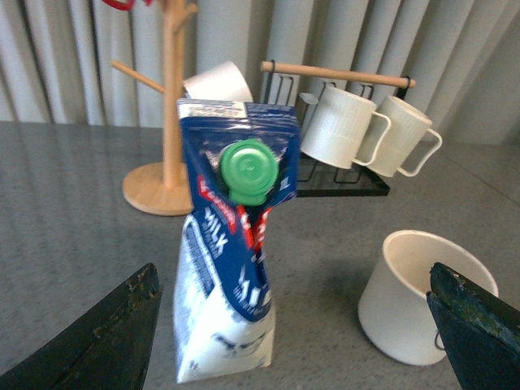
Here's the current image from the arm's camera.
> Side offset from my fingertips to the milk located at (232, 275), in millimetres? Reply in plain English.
The lateral shift required before the jaws line up with the milk located at (232, 275) is 24 millimetres to the left.
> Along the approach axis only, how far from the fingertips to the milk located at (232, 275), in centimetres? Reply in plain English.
The gripper's remaining advance to be level with the milk located at (232, 275) is 5.5 centimetres.
